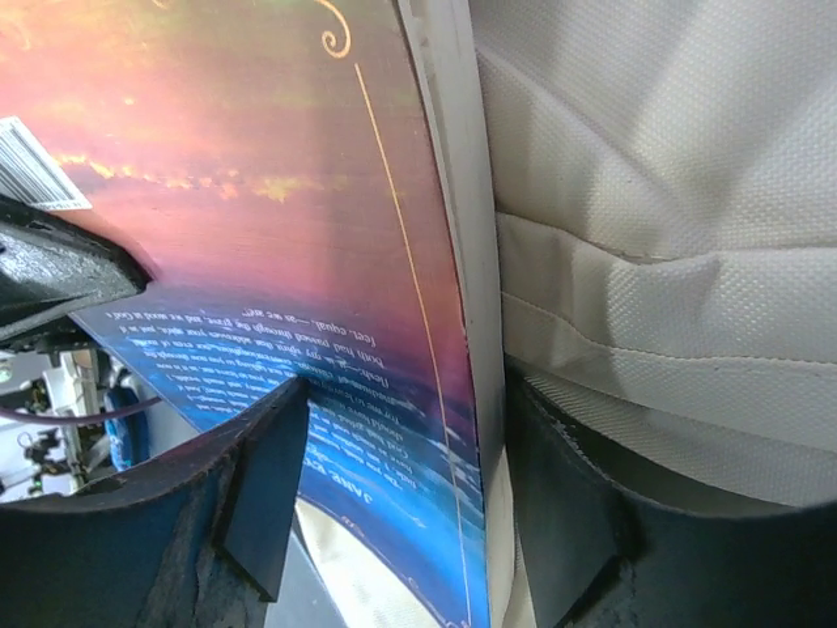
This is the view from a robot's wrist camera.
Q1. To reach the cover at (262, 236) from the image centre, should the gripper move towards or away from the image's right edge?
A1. Away from

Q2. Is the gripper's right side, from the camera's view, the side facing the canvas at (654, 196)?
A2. Yes

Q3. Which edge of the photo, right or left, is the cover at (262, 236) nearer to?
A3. Left

